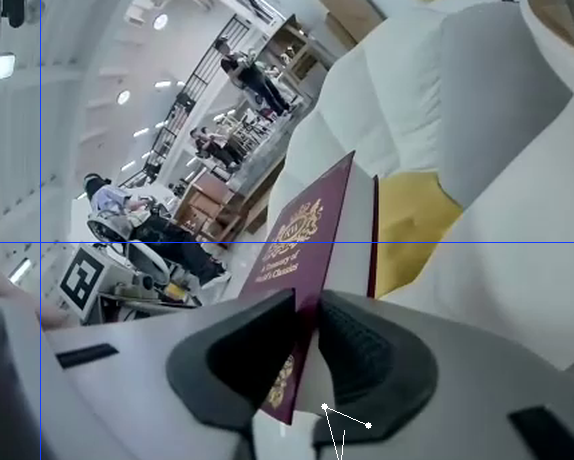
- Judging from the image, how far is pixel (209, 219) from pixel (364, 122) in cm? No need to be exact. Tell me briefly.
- Pixel (209, 219) and pixel (364, 122) are 221 centimeters apart.
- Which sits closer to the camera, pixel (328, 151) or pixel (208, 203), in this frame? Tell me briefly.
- Comparing how far pixel (328, 151) and pixel (208, 203) are from the camera, the nearer is pixel (328, 151).
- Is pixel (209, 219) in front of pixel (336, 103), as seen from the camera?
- no
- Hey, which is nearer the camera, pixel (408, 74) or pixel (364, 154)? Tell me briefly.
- Between pixel (364, 154) and pixel (408, 74), the nearer to the camera turns out to be pixel (408, 74).
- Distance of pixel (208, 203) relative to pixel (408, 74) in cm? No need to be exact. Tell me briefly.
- distance from pixel (408, 74) to pixel (208, 203) is roughly 219 centimeters
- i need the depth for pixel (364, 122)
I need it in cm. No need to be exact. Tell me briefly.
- The z-distance from the camera to pixel (364, 122) is 47 centimeters.
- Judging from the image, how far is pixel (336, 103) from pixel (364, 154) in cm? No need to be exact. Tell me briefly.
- distance from pixel (336, 103) to pixel (364, 154) is roughly 18 centimeters
